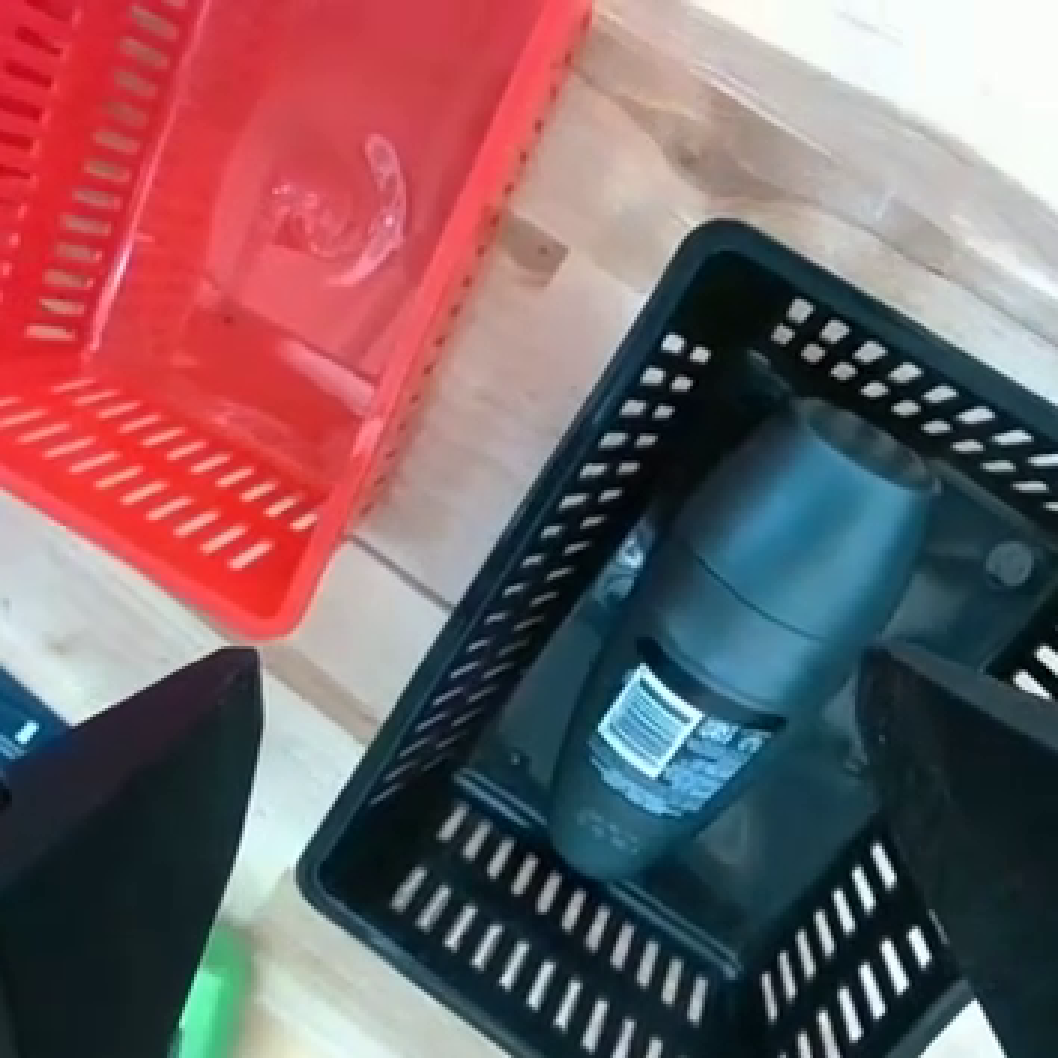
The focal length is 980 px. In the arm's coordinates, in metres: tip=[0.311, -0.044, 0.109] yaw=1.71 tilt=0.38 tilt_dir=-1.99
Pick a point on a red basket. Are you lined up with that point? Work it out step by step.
Red basket: at (213, 168)
Where the gripper would land: (681, 568)
Gap right in the image ≈ -0.119 m
Gap up in the image ≈ 0.084 m
Image right, in the arm's axes = (cos(yaw), sin(yaw)) = (cos(1.71), sin(1.71)) = (-0.139, 0.990)
Image up, in the arm's axes = (-sin(yaw), cos(yaw)) = (-0.990, -0.139)
Move = gap right × image right + gap up × image up = -0.119 × (-0.139, 0.990) + 0.084 × (-0.990, -0.139) = (-0.067, -0.129) m
New position = tip + move = (0.311, -0.044) + (-0.067, -0.129) = (0.244, -0.173) m
Length of the move = √((-0.067)² + (-0.129)²) = 0.145 m
Lined up (within 0.02 m)? 0.145 ≥ 0.02, so no
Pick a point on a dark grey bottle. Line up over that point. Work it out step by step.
Dark grey bottle: at (766, 599)
Where the gripper would land: (681, 568)
Gap right in the image ≈ 0.016 m
Gap up in the image ≈ -0.004 m
Image right, in the arm's axes = (cos(yaw), sin(yaw)) = (cos(1.71), sin(1.71)) = (-0.139, 0.990)
Image up, in the arm's axes = (-sin(yaw), cos(yaw)) = (-0.990, -0.139)
Move = gap right × image right + gap up × image up = 0.016 × (-0.139, 0.990) + (-0.004) × (-0.990, -0.139) = (0.002, 0.016) m
New position = tip + move = (0.311, -0.044) + (0.002, 0.016) = (0.313, -0.028) m
Length of the move = √(0.002² + 0.016²) = 0.016 m
Already lined up (within 0.02 m)? 0.016 < 0.02, so yes
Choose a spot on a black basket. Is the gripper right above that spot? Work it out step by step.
Black basket: at (587, 972)
Where the gripper would land: (681, 568)
Gap right in the image ≈ -0.018 m
Gap up in the image ≈ -0.093 m
Image right, in the arm's axes = (cos(yaw), sin(yaw)) = (cos(1.71), sin(1.71)) = (-0.139, 0.990)
Image up, in the arm's axes = (-sin(yaw), cos(yaw)) = (-0.990, -0.139)
Move = gap right × image right + gap up × image up = -0.018 × (-0.139, 0.990) + (-0.093) × (-0.990, -0.139) = (0.095, -0.005) m
New position = tip + move = (0.311, -0.044) + (0.095, -0.005) = (0.406, -0.049) m
Length of the move = √(0.095² + (-0.005)²) = 0.095 m
Lined up (within 0.02 m)? 0.095 ≥ 0.02, so no
